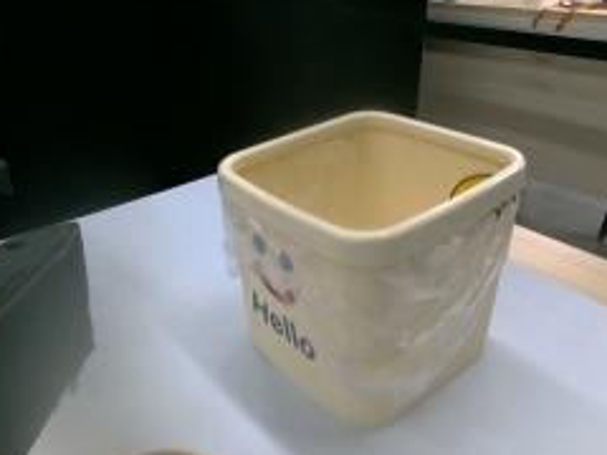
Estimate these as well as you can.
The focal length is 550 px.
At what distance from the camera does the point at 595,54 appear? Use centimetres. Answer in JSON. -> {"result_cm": 101.3}
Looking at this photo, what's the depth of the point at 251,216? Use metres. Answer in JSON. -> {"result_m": 0.337}
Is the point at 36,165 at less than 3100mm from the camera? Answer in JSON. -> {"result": true}
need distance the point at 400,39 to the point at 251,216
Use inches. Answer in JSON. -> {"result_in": 46.0}
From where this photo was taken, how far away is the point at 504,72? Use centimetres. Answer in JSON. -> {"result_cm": 156.9}
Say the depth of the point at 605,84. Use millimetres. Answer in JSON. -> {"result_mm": 1372}
